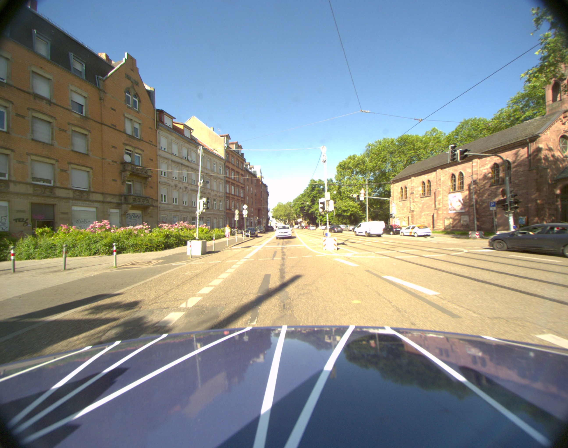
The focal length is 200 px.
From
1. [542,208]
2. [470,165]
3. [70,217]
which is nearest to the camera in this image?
[70,217]

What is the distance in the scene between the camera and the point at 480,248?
49.3 ft

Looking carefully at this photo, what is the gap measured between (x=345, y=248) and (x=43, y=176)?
961 inches

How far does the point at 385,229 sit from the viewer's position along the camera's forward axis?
22791mm

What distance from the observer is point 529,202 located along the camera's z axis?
1919 centimetres

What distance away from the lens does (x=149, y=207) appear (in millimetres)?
23187

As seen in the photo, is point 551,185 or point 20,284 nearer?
point 20,284

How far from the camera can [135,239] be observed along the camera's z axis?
12065mm

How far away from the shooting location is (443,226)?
28.2 m

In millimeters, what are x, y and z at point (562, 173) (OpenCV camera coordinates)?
(27130, -5142, 19523)

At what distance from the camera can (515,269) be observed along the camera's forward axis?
7.48 metres

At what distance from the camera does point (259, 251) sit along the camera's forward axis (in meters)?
13.1

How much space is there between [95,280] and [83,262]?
14.6ft

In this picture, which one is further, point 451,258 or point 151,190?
point 151,190

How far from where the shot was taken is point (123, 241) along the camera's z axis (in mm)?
11278

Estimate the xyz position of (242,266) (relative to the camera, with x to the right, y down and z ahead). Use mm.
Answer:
(-1735, 1642, 8091)

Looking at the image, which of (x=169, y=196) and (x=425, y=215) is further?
(x=425, y=215)

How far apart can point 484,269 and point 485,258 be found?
135 inches

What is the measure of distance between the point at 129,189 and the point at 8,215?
11.4 m

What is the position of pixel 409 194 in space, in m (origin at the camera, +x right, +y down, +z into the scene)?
(21.17, -5.38, 34.04)

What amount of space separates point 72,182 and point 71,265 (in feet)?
45.6

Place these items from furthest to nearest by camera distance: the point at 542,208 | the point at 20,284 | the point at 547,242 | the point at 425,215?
the point at 425,215
the point at 542,208
the point at 547,242
the point at 20,284

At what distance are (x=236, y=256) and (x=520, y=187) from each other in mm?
28513
